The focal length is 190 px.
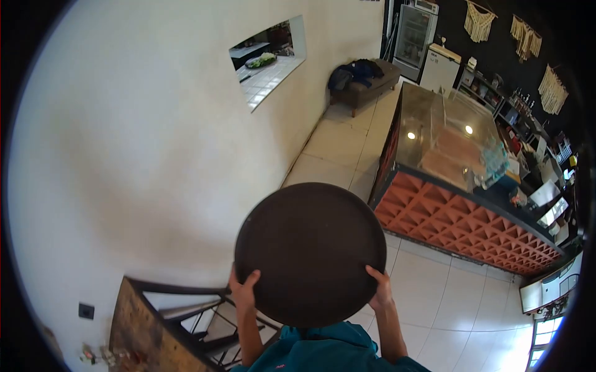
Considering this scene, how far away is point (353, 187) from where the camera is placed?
172.2 cm

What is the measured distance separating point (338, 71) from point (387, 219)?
1695 mm

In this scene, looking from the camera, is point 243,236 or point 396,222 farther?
point 396,222

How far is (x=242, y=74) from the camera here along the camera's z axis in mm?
1236

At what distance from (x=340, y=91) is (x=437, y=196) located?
1617 mm

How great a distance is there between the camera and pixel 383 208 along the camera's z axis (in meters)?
1.25

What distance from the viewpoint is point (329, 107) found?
2.21 meters

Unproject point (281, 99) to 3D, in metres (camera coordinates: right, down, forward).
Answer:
(-0.127, -0.634, 1.234)

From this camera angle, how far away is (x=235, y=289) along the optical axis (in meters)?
0.37

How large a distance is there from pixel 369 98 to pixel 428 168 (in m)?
1.68

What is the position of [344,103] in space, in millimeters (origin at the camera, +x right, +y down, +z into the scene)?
(557, -1075, 2169)

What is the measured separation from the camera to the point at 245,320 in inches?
13.00

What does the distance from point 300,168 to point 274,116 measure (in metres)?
0.74

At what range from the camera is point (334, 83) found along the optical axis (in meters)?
1.91

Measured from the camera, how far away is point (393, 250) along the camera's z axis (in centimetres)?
139.9

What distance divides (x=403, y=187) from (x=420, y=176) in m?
0.17

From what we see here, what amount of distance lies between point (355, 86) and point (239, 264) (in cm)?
206.3

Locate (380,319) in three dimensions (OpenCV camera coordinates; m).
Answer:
(0.192, 0.312, 0.346)

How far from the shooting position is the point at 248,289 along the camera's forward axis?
358 millimetres
